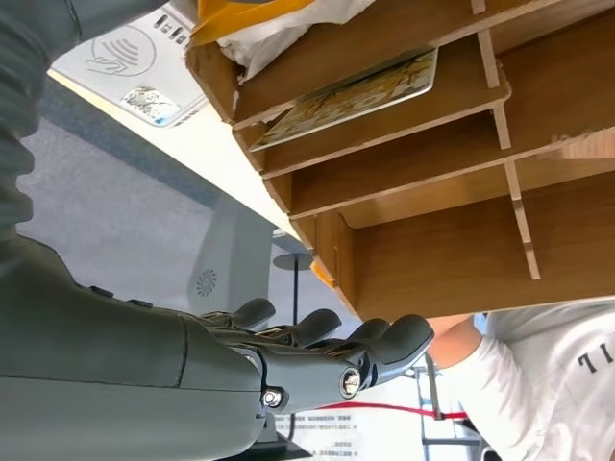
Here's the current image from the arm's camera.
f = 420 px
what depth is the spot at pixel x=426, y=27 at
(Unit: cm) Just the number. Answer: 13.7
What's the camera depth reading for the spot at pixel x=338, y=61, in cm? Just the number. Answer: 15.3
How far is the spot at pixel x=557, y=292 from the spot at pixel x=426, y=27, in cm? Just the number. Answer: 13.9
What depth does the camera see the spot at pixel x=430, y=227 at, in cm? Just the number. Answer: 24.2
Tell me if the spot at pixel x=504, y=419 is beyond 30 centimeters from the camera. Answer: Yes
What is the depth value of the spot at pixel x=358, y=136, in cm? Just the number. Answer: 16.5
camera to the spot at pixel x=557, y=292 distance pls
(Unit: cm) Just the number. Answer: 19.7
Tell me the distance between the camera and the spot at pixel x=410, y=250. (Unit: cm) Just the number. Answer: 24.3
